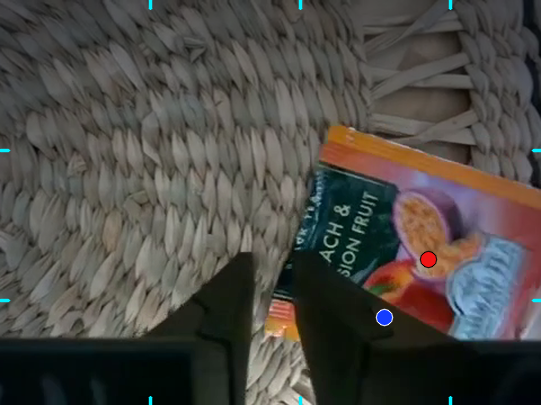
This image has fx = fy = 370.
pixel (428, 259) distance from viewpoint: 100 millimetres
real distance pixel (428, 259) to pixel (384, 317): 38 millimetres
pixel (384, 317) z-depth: 68 millimetres
